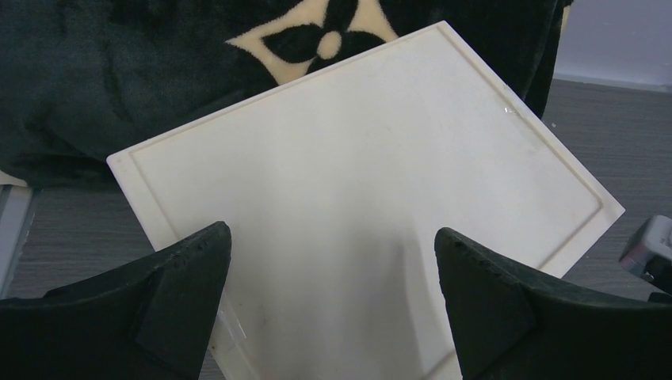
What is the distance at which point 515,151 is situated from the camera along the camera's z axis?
20.3 centimetres

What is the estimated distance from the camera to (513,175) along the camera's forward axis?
7.71 inches

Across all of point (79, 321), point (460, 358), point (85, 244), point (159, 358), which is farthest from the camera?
point (85, 244)

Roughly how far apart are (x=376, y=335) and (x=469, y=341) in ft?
0.161

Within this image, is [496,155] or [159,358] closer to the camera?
[159,358]

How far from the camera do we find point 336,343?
14.5 centimetres

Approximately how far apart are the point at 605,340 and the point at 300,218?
125 mm

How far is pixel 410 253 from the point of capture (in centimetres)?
16.7

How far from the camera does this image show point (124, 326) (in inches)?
2.95

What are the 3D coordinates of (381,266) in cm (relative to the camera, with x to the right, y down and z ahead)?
(2.2, 3.5, 16.2)

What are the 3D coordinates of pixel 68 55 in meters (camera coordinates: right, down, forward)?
(-0.201, -0.103, 0.255)

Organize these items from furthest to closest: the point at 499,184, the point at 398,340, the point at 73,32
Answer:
the point at 73,32 → the point at 499,184 → the point at 398,340

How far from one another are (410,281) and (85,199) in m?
0.374

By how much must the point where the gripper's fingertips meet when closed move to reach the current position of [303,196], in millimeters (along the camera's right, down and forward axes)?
(-13, -16, 19)

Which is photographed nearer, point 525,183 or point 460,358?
point 460,358

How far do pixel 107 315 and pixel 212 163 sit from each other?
0.348 feet

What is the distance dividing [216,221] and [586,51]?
0.723m

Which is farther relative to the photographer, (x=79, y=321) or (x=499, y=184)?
(x=499, y=184)

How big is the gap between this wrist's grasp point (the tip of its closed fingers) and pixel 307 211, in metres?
0.021

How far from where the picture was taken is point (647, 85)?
0.670m

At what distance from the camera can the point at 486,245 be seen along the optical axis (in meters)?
0.175

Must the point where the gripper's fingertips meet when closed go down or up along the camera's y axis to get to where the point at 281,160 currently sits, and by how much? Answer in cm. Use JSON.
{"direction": "up", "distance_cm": 3.4}

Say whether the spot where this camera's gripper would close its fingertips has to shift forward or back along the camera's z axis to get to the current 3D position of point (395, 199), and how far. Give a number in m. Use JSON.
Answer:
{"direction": "forward", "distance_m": 0.027}

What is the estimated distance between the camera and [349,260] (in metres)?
0.160

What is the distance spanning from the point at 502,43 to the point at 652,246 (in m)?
0.212

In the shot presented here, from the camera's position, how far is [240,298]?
0.145 m

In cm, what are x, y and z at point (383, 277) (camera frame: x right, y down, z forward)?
(2.3, 4.0, 16.0)
